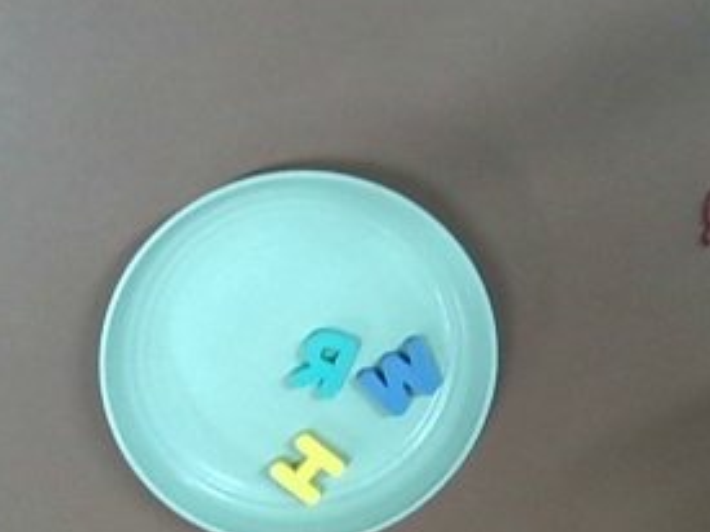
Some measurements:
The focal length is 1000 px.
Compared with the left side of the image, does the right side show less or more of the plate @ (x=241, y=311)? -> Less
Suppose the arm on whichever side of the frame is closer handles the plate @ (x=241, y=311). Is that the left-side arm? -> Yes
